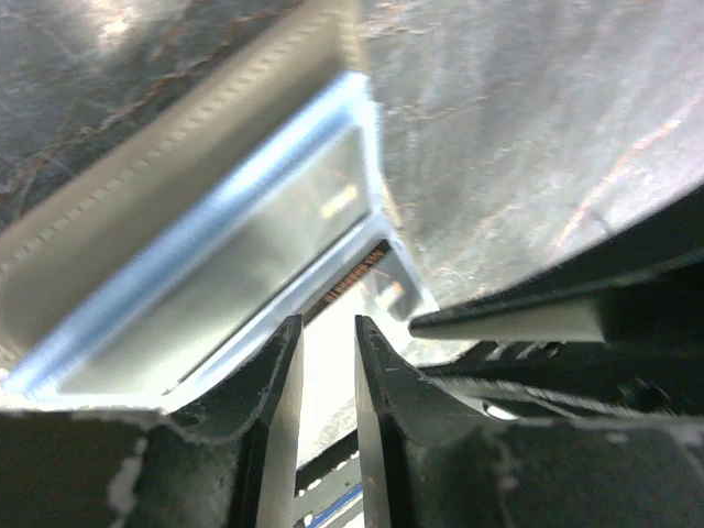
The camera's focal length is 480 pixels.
Depth difference? the surface at (554,332) vs. the surface at (73,172).
[1] 7.0 centimeters [2] 4.7 centimeters
[1] 7.0 centimeters
What's the depth of the surface at (629,440) in this frame?
[1] 3.3 centimeters [2] 28.6 centimeters [3] 6.8 centimeters [4] 13.9 centimeters
[1] 3.3 centimeters
How far back from the lens is the surface at (58,68)?
[1] 39.9 centimeters [2] 18.5 centimeters [3] 86.3 centimeters [4] 8.6 centimeters
[4] 8.6 centimeters
